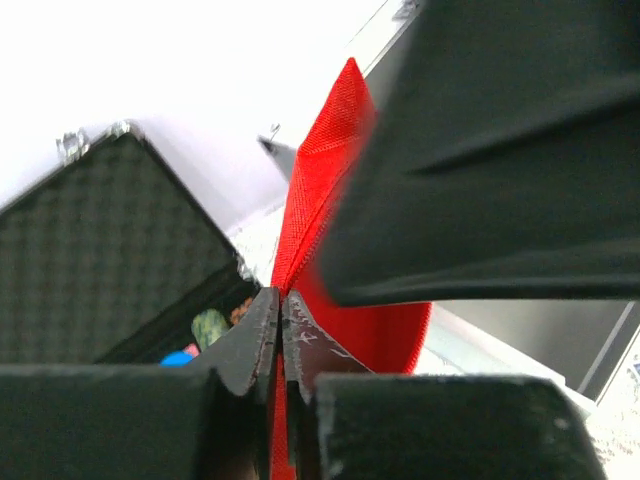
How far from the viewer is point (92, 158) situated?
1.268 feet

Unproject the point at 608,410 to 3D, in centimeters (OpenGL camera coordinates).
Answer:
(24.0, -14.3, -37.4)

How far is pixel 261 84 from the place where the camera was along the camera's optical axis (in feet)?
1.482

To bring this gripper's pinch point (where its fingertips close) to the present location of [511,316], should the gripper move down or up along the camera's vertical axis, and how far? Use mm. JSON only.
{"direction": "down", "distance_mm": 54}

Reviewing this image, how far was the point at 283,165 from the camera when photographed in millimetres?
272

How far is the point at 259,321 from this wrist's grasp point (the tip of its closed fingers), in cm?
4.0

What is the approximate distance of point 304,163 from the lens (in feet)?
0.577

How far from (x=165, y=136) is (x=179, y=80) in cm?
6.4

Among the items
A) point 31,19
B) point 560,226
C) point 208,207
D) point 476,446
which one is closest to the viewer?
point 476,446

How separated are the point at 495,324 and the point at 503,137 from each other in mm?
403

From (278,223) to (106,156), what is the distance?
0.238m

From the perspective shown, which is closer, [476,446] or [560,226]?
[476,446]

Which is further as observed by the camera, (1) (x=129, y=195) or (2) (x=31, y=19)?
(1) (x=129, y=195)

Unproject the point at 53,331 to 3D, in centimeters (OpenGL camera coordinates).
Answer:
(-29.2, -10.0, -44.6)

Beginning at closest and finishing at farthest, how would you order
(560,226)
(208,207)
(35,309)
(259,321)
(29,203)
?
(560,226) → (259,321) → (29,203) → (35,309) → (208,207)

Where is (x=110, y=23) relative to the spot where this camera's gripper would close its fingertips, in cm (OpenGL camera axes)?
(-16.1, 20.1, -19.7)

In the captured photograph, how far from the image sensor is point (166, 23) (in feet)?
1.202

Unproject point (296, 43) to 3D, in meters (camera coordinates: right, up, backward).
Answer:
(-0.025, 0.200, -0.437)

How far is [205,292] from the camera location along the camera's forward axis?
1.619ft

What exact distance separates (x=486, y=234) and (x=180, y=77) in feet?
1.323

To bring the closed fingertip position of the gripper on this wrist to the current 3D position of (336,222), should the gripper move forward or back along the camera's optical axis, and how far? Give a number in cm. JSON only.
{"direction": "back", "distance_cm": 6.3}

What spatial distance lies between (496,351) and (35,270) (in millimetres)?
425

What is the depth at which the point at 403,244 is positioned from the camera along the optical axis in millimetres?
78

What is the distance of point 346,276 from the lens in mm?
85

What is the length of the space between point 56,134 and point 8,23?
0.102 metres

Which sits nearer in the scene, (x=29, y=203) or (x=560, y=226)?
(x=560, y=226)

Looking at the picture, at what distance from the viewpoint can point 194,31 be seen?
38.2 cm
